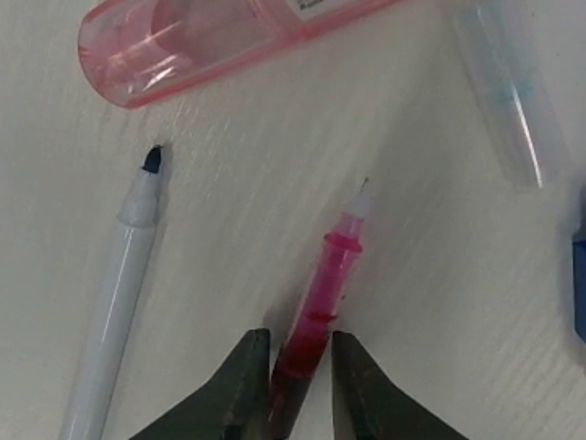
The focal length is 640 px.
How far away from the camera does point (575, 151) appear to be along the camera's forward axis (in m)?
0.134

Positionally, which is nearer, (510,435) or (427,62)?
(427,62)

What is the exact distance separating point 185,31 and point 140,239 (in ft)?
0.152

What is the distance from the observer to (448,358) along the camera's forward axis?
14.8 cm

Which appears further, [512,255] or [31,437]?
[31,437]

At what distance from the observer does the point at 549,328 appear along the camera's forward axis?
144mm

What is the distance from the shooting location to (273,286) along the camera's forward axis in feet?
0.481

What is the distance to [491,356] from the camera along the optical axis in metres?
0.147

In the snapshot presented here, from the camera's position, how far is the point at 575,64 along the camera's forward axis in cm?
13.0

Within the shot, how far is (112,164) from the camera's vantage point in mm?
142

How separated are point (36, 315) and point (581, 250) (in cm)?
12.6

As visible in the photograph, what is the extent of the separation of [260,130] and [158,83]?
0.076 ft

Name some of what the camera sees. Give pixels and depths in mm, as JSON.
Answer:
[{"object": "white pen", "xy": [114, 307], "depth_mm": 148}, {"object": "red pen", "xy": [325, 294], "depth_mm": 143}]

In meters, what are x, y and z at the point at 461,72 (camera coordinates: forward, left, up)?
(0.132, -0.035, 0.030)

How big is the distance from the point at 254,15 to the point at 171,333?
7.5 cm

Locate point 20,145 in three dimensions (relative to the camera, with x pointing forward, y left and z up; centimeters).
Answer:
(14.3, 6.0, 1.6)

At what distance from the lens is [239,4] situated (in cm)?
12.2

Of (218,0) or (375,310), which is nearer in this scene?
(218,0)
